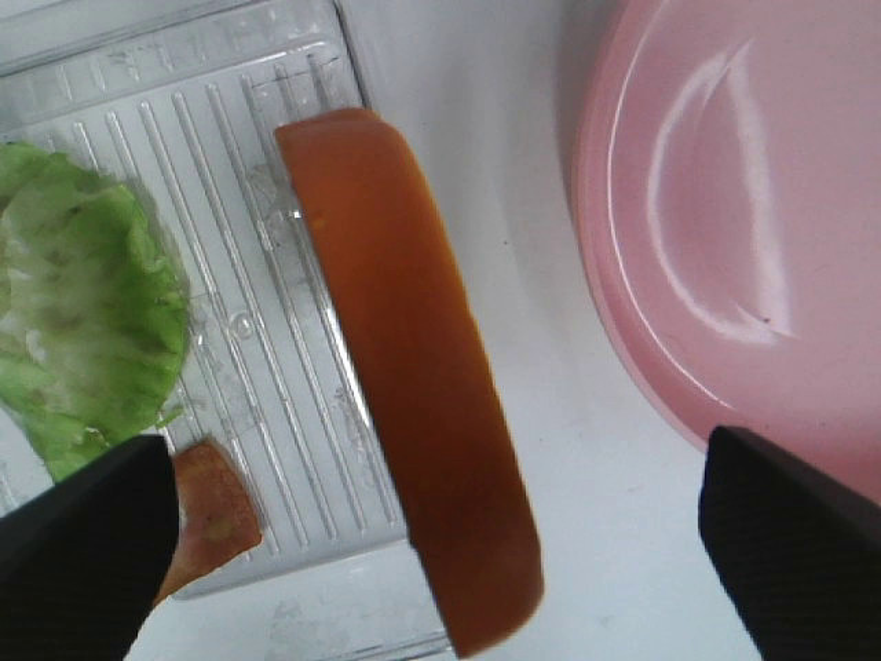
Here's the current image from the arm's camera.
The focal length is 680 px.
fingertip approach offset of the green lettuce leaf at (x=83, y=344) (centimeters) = 9.9
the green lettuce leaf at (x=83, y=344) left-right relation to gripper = left
